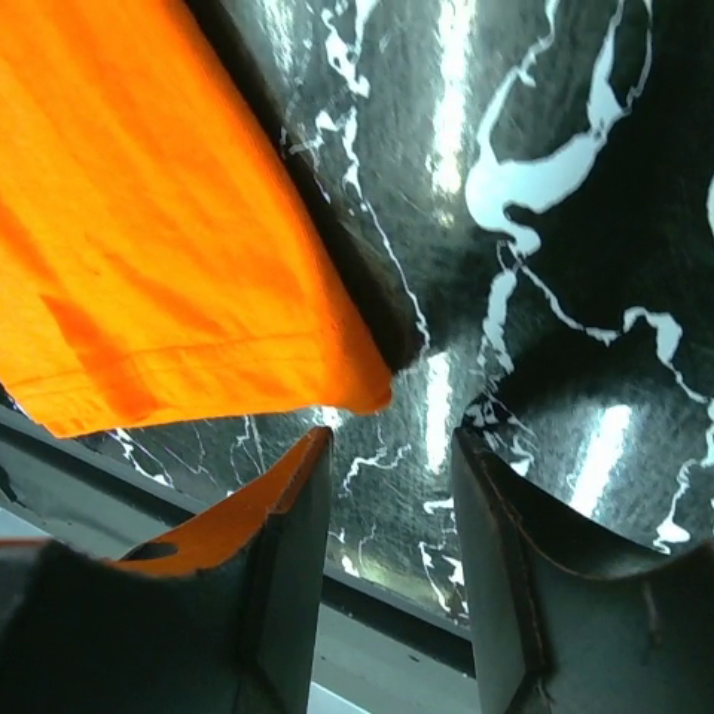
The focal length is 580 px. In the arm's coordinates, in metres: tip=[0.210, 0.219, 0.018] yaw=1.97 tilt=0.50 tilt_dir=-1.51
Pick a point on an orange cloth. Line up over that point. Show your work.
Orange cloth: pixel (121, 252)
Spot straight below the gripper: (408, 413)
Gap right in the image ≈ -0.083 m
Gap up in the image ≈ 0.033 m
Image right, in the arm's axes = (cos(yaw), sin(yaw)) = (cos(1.97), sin(1.97)) = (-0.389, 0.921)
Image up, in the arm's axes = (-sin(yaw), cos(yaw)) = (-0.921, -0.389)
Move = gap right · image right + gap up · image up = -0.083 · (-0.389, 0.921) + 0.033 · (-0.921, -0.389) = (0.002, -0.089) m
New position = tip + move = (0.210, 0.219) + (0.002, -0.089) = (0.212, 0.130) m
Distance to move = √(0.002² + (-0.089)²) = 0.089 m
Lined up to begin with (within 0.02 m)? 0.089 ≥ 0.02, so no
